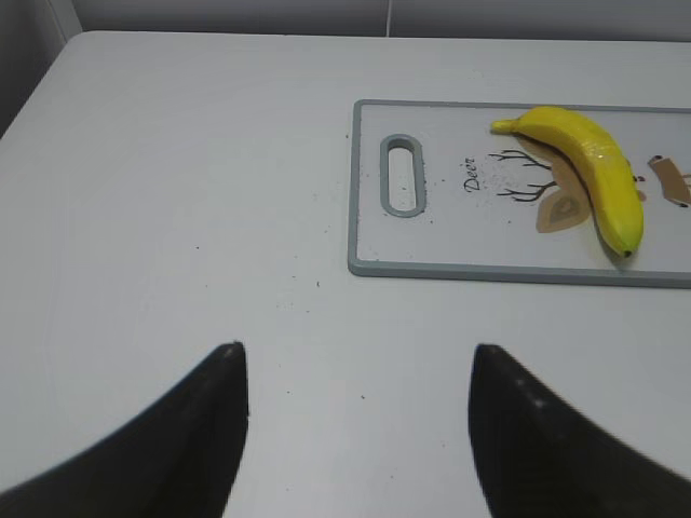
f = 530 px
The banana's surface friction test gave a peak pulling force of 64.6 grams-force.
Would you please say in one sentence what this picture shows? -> It shows a yellow banana on a grey-rimmed board with a deer design, seen from above a white table with two dark gripper fingers in the foreground.
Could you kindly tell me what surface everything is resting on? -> Everything is resting on a plain white tabletop with a few small dark specks.
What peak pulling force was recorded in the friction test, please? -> 64.6 grams-force
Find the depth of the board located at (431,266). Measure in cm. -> 42.5
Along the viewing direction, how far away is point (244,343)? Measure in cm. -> 38.5
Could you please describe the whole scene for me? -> A white cutting board with a grey rim and a handle slot lies on a white table, with a yellow banana resting on it. The board is printed with a brown deer picture and the word "Deer", and it runs out of view on the right. Two dark, blurry gripper fingers reach in from the bottom of the photo.
